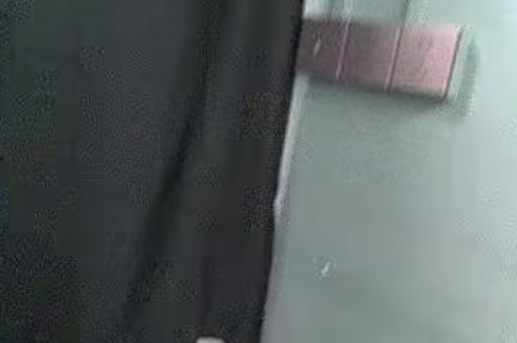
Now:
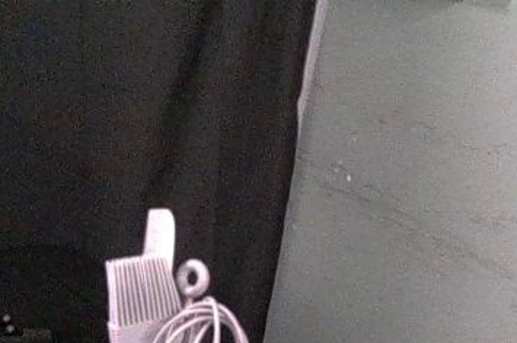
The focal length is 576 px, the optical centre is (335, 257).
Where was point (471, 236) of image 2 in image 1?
[444, 321]
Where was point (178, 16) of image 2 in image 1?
[165, 129]
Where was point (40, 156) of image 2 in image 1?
[31, 262]
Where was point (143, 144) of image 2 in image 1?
[130, 246]
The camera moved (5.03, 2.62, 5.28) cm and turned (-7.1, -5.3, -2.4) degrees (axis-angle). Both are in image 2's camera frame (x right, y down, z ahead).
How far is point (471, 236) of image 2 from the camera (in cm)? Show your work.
In image 1: (444, 321)
Lens distortion: small
Corrected for the turn = (444, 321) rotated by (7.1, 5.3, 2.4) degrees = (498, 256)
Parallax in x = 498 - 471 = 27 px
Pixels from centre = 498 - 335 = 163 px
Depth = (focal length × move right - pixels from centre × move ahead) / parallax = (576 × 5.03 - 163 × 5.28) / 27 = (2897.28 - 860.64) / 27 = 2036.64 / 27 = 75.4 cm
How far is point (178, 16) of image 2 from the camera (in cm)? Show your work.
In image 1: (165, 129)
Lens distortion: small
Corrected for the turn = (165, 129) rotated by (7.1, 5.3, 2.4) degrees = (224, 49)
Parallax in x = 224 - 178 = 46 px
Pixels from centre = 224 - 335 = -111 px
Depth = (focal length × move right - pixels from centre × move ahead) / parallax = (576 × 5.03 - (-111) × 5.28) / 46 = (2897.28 - (-586.08)) / 46 = 3483.36 / 46 = 75.7 cm
